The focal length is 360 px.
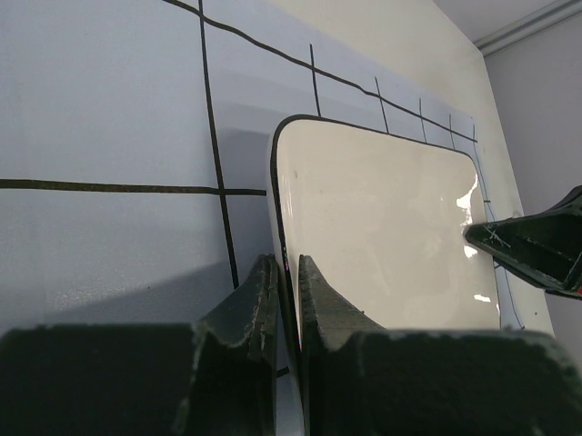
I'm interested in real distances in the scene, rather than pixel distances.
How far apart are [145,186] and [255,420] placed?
3.59 inches

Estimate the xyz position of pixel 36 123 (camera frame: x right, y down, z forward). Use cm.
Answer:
(-7.8, -3.0, 10.8)

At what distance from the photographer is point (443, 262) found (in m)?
0.270

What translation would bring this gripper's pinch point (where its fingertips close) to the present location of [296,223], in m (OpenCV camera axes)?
(0.002, -0.017, 0.012)

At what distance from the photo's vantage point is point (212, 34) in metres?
0.166

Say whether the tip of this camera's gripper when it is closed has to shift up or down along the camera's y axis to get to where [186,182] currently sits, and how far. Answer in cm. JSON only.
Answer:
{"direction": "up", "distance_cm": 3.4}

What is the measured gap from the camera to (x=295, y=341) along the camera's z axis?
12.9 centimetres

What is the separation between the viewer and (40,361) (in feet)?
0.103

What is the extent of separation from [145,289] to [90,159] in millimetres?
47

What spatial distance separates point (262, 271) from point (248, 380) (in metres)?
0.065

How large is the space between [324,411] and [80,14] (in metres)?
0.146

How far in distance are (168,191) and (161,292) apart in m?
0.038

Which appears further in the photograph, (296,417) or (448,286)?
(448,286)

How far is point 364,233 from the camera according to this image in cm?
20.1

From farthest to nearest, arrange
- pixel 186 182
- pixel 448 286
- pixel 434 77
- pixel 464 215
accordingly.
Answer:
pixel 434 77
pixel 464 215
pixel 448 286
pixel 186 182

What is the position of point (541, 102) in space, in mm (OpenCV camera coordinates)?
(444, -212, 626)

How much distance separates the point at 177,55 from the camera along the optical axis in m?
0.150

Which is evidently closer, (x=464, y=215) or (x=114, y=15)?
(x=114, y=15)

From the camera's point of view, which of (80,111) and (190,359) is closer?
(190,359)

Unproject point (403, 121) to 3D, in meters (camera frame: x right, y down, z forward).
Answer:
(0.097, -0.087, 0.308)

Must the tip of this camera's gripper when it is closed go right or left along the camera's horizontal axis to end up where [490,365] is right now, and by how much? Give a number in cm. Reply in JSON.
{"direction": "right", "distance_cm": 1.7}

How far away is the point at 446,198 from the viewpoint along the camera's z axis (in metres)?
0.284

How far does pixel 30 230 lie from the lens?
102mm

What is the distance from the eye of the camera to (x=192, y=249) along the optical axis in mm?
138

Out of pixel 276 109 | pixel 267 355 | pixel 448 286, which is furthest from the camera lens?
pixel 448 286

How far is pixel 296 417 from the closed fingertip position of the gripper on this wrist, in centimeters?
7.0
